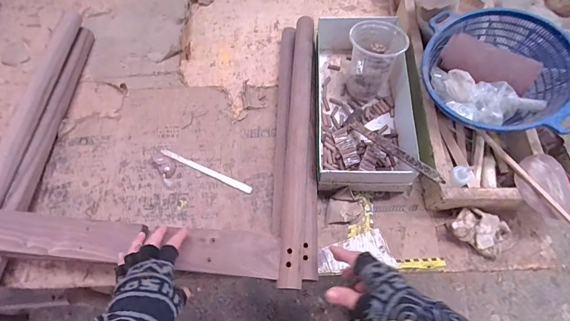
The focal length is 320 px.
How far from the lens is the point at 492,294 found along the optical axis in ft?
4.25

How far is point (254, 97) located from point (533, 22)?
1.838 feet

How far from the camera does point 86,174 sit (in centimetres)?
67.2

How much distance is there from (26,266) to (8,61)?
19.60 inches

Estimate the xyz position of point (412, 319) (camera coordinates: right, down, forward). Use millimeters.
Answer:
(148, 184, 372)

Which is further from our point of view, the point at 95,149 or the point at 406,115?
the point at 95,149

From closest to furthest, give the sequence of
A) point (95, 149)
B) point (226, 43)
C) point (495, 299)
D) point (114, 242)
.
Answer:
point (114, 242)
point (95, 149)
point (226, 43)
point (495, 299)

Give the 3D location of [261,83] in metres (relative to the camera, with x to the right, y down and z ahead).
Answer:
(-0.054, -0.181, 0.752)

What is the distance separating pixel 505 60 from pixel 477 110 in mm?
105

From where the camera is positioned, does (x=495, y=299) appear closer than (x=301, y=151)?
No

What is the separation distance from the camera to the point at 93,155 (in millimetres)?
686

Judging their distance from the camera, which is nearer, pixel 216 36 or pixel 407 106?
pixel 407 106

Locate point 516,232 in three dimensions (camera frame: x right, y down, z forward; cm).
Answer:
(44.4, 13.8, 61.7)

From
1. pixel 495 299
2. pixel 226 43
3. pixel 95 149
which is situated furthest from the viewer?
pixel 495 299

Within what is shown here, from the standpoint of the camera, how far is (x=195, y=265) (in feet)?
1.69

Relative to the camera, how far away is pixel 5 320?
1.26 m

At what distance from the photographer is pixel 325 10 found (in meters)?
0.83

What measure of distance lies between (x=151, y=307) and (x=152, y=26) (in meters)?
0.68

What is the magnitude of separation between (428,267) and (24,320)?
1.55 m

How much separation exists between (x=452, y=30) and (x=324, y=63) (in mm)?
268

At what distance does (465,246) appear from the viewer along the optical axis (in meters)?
0.60

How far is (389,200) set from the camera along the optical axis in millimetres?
644

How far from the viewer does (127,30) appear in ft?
2.66
